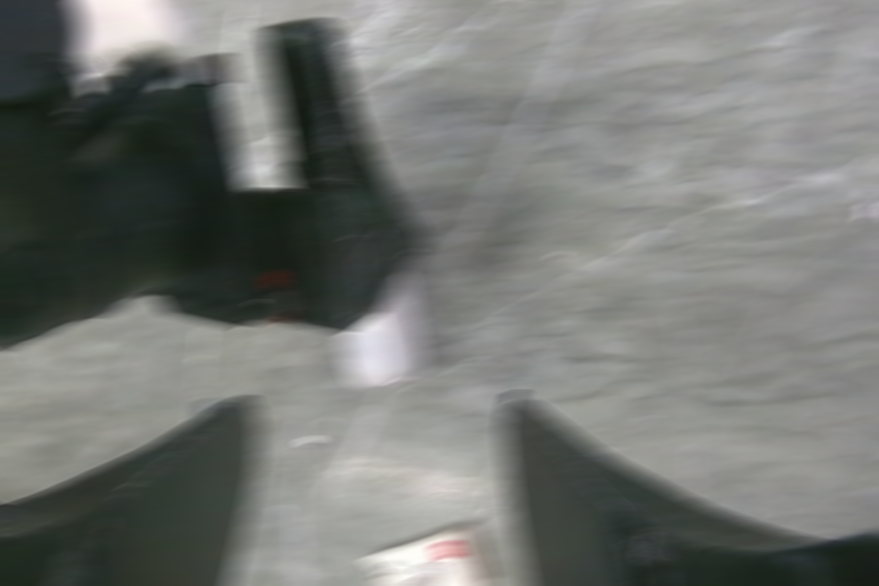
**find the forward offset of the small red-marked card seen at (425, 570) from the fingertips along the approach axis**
~2.2 centimetres.

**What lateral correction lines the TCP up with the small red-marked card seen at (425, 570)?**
1.8 centimetres to the right.

